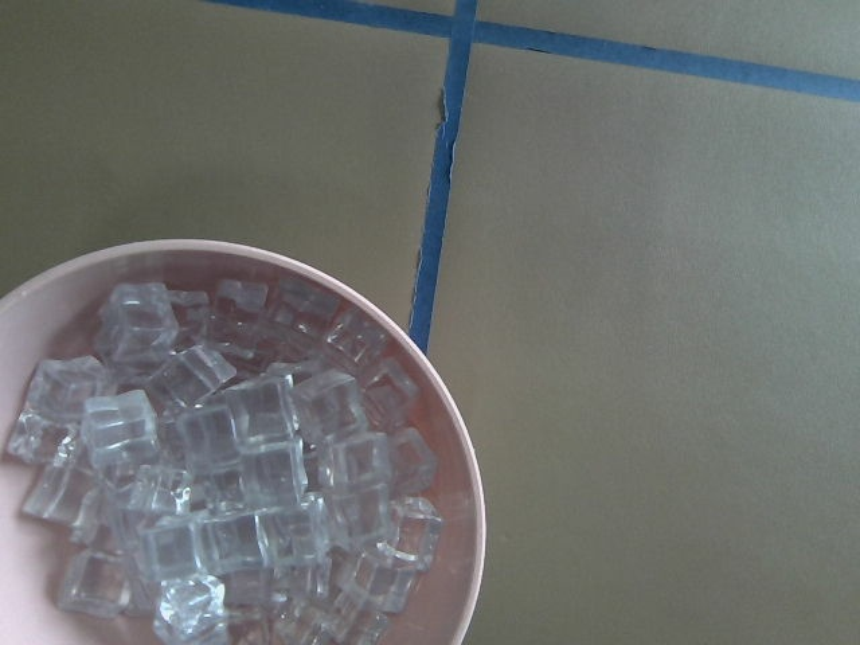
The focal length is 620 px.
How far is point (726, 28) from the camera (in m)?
0.30
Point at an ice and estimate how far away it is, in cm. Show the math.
Position in the image: (94, 587)
Edges: (65, 577), (129, 591)
Size in the image = √((129 - 65)² + (591 - 577)²) = 66 px
Real size ≈ 2.8 cm
Depth = focal length · real size / size in the image = 620 · 2.8 / 66 = 26.3 cm
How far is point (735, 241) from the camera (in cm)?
30.8
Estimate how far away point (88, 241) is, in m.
0.30
